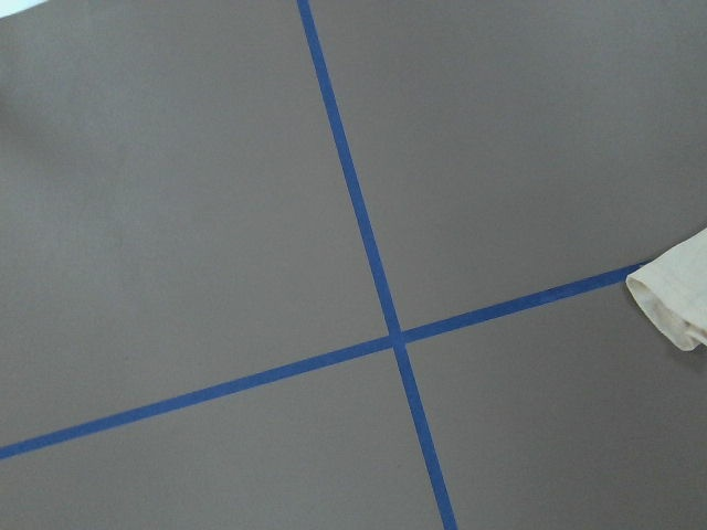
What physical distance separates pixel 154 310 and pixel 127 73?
22.2 centimetres

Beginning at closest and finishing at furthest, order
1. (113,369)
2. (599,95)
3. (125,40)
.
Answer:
1. (599,95)
2. (113,369)
3. (125,40)

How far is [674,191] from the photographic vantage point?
39.4 centimetres

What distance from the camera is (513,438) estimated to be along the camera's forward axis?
1.274 feet

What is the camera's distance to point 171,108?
462 millimetres

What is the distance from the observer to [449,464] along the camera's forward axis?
0.393 meters

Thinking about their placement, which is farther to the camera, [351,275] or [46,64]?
[46,64]

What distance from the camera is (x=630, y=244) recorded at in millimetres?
393

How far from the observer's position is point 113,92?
47.3cm

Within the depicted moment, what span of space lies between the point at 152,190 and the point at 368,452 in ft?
0.951

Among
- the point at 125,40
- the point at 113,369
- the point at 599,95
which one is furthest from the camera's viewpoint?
the point at 125,40

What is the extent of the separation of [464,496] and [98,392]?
31.3cm

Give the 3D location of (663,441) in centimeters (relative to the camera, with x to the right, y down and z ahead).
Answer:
(22.6, 12.6, 37.3)

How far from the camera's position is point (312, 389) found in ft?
1.357

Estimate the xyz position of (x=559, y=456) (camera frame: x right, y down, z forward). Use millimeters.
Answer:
(153, 141, 382)

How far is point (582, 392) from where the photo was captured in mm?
385

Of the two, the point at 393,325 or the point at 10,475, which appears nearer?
the point at 393,325

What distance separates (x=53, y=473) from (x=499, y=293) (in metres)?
0.403

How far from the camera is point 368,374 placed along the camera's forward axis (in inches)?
16.10

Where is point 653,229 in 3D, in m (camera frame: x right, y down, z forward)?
(0.229, -0.030, 0.392)

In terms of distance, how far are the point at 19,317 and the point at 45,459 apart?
0.127 m

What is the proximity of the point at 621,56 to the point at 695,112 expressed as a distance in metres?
0.072

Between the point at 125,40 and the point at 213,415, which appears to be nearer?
the point at 213,415
